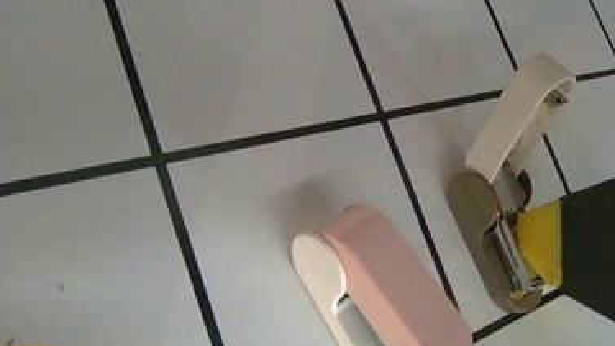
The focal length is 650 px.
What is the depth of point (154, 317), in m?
0.201
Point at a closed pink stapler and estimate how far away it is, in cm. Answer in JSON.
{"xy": [387, 307], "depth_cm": 20.7}
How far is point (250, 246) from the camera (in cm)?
22.7
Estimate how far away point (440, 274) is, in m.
0.269
